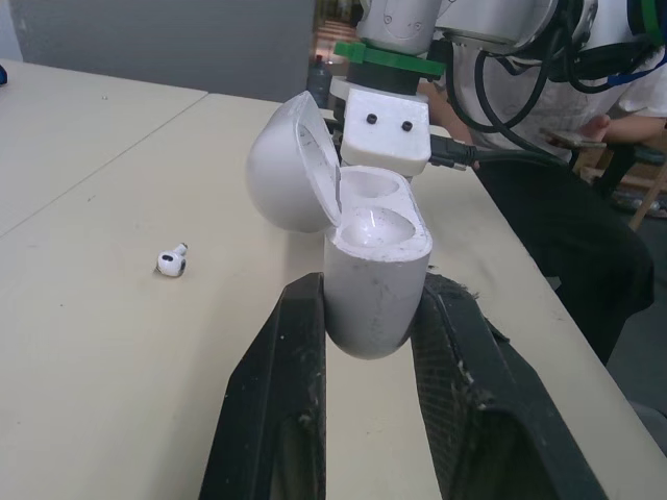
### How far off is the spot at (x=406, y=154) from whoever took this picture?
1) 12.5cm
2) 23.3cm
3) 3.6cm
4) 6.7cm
2

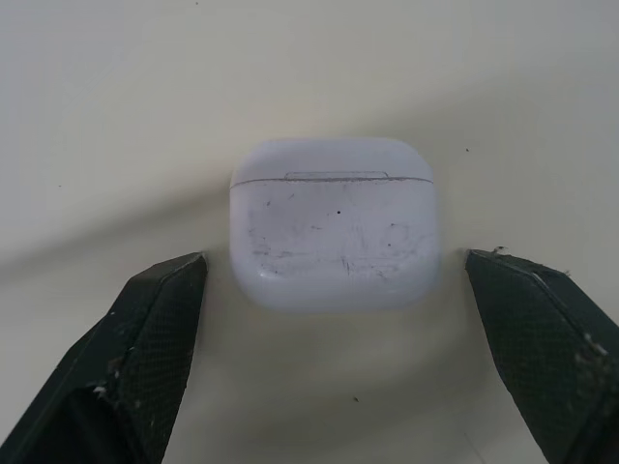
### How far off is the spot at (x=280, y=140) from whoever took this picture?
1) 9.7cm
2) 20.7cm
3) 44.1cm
1

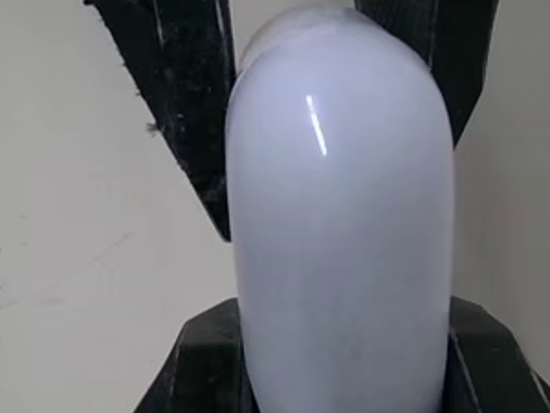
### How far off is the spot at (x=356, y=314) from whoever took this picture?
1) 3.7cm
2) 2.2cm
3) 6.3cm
3

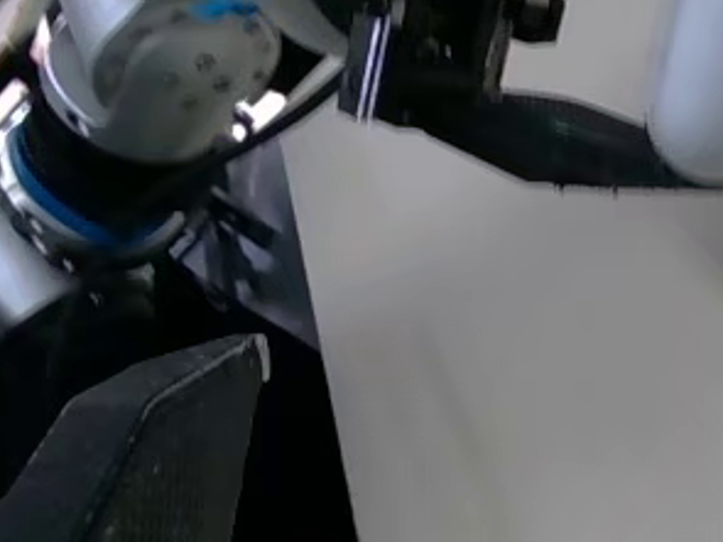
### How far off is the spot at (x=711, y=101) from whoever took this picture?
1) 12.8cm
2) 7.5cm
1

